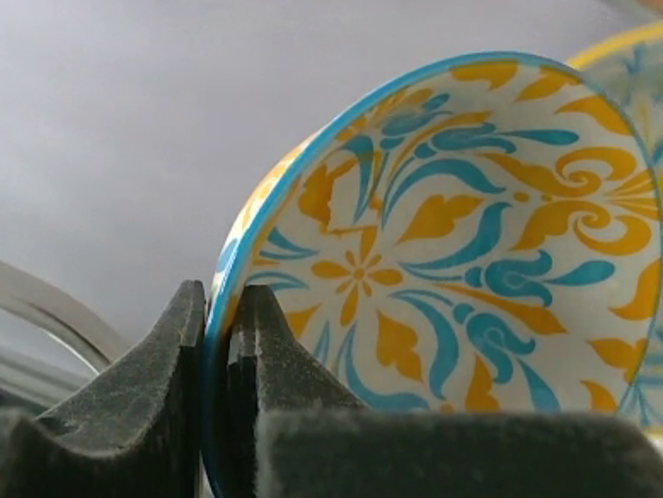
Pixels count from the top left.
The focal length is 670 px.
For this image, is pixel [159, 299] less than 100 centimeters away from the camera?
yes
Tell me how far it is between pixel [459, 289] and pixel [294, 104]. Use cm.
Approximately 32.1 centimeters.
Estimate the true distance between pixel [525, 237] and pixel [617, 309]. Use cm.
Straight line: 3.3 centimeters.
Tell me the distance from the viewpoint to pixel [207, 74]. Use cm.
The depth is 47.1 centimeters.
Depth of pixel [617, 309] from the viewer? Use cm.
I'd say 19.7 centimeters.
Compute the norm of the vector from pixel [537, 304] to pixel [159, 299]. Use cm.
About 49.7 centimeters.
Could you check if pixel [525, 237] is closer to the camera than 10 centimeters?
no
What's the depth to pixel [294, 104]? Use cm.
48.5 centimeters from the camera.
